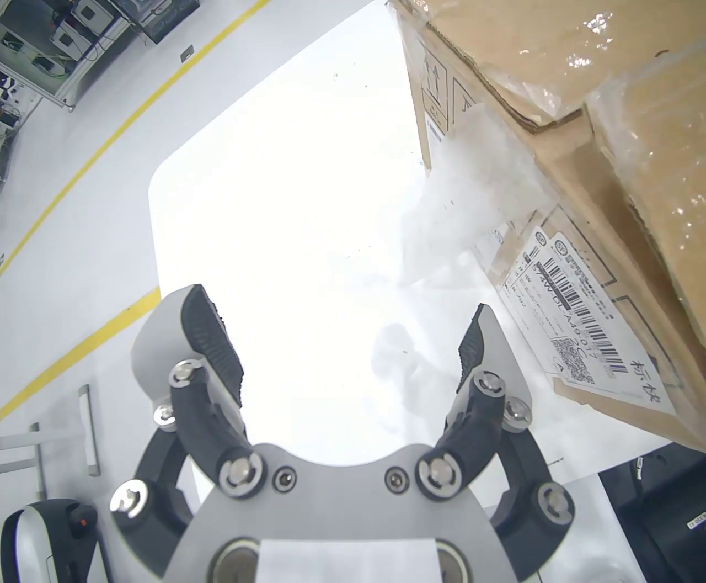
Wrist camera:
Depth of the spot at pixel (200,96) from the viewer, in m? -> 1.493 m
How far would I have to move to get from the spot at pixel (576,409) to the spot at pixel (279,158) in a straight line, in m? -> 0.414 m
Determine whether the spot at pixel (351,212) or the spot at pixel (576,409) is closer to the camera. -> The spot at pixel (576,409)
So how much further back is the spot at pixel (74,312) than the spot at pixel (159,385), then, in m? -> 1.466 m
